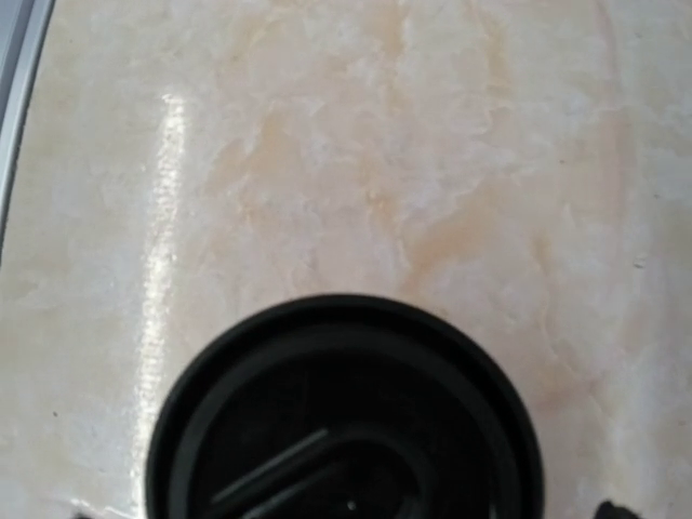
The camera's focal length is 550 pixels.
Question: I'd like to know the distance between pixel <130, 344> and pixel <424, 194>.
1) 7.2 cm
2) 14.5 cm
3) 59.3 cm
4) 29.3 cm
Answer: 2)

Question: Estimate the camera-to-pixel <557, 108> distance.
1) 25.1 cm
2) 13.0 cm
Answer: 1)

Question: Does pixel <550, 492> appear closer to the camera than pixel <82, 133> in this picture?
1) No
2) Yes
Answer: 2)

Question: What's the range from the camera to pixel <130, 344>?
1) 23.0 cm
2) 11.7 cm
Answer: 1)

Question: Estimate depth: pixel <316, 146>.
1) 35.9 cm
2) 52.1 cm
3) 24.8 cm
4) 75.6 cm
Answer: 3)

